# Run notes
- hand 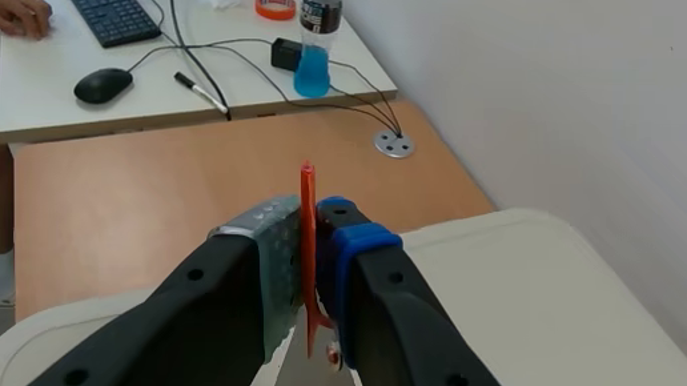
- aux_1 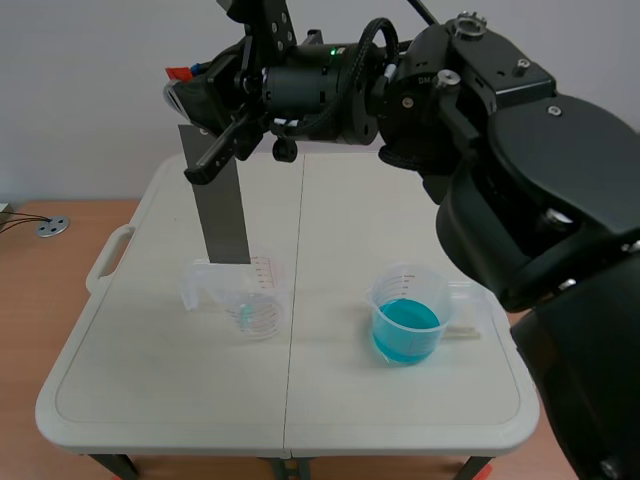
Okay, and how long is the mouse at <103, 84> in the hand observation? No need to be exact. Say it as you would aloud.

ten centimetres

